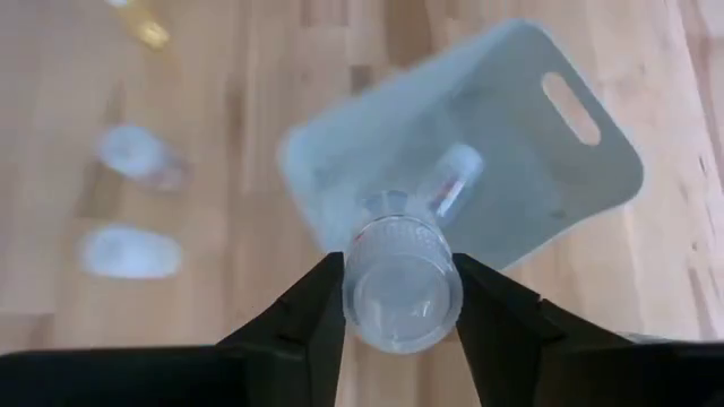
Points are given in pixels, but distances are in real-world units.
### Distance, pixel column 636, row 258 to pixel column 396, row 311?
Approximately 29.7 cm.

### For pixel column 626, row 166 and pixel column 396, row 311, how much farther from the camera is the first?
Approximately 14.0 cm.

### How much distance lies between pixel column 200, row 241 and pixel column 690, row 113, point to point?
Approximately 43.7 cm.

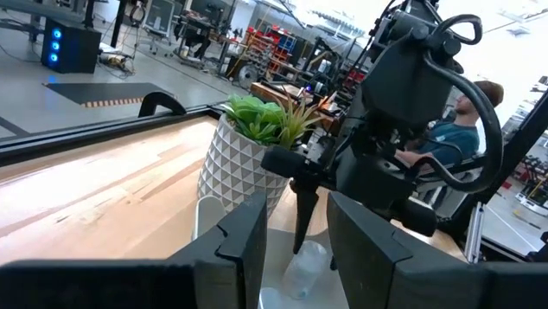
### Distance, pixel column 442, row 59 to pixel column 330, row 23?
Approximately 458.0 cm.

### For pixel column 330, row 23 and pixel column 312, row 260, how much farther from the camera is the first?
Approximately 399.6 cm.

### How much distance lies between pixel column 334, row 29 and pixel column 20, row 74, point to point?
Approximately 384.5 cm.

